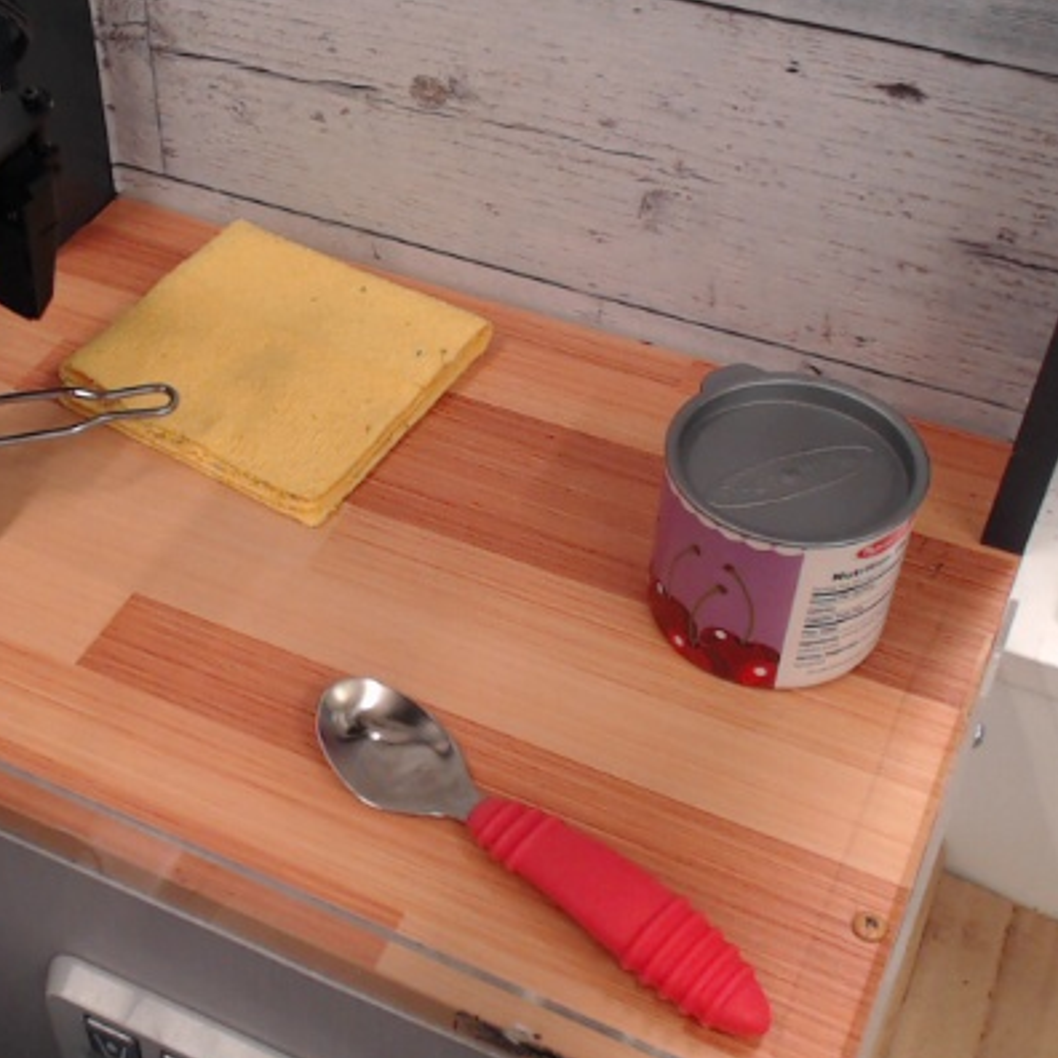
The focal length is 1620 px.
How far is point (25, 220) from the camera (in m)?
0.476
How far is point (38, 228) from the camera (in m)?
0.484
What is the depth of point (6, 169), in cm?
47.3
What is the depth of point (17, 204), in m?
0.473
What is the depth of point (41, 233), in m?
0.487
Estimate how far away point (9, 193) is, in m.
0.473
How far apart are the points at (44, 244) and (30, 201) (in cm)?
2.0
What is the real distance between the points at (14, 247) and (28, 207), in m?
0.019
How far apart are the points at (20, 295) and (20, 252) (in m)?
0.020
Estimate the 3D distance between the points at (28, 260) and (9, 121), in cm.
4.3
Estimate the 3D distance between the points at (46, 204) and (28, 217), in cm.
0.8
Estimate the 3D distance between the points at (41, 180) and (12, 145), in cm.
1.5
